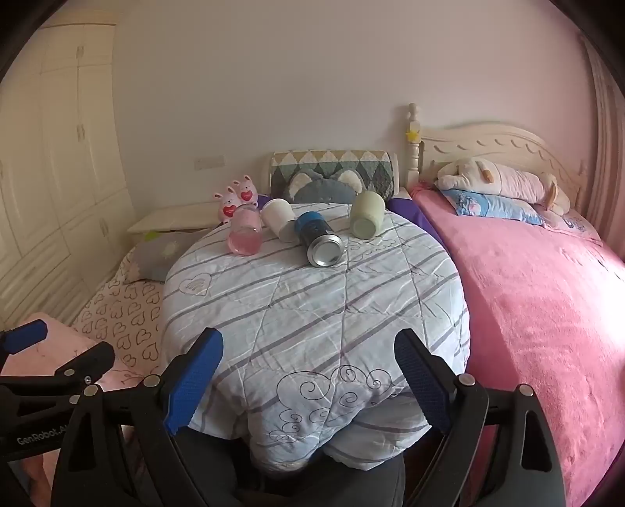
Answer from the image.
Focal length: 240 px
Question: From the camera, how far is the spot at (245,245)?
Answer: 0.45 metres.

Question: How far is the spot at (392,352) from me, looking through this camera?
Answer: 0.25 metres.

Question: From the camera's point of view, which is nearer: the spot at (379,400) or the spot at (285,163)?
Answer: The spot at (379,400).

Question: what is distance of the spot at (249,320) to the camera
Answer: 0.31 metres.

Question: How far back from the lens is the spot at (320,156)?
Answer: 1.22 metres.

